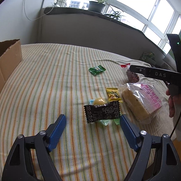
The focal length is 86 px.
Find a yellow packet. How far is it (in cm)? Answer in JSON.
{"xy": [113, 94], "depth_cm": 16.6}
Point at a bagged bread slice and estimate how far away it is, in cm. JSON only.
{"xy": [140, 100], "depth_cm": 14.4}
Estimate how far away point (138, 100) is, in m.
0.144
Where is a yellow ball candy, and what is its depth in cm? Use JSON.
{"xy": [99, 101], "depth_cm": 13.4}
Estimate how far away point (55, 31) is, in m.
0.501
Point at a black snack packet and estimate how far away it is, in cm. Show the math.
Pixel: (103, 112)
Edge pixels: (85, 114), (119, 109)
Size in the image = √((119 − 85)² + (114 − 109)²) = 34 px
Actual size ≈ 5.0 cm
Distance from the camera = focal length × actual size ÷ size in the image = 86 × 5.0 ÷ 34 = 12.6 cm
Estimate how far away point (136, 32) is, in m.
0.579
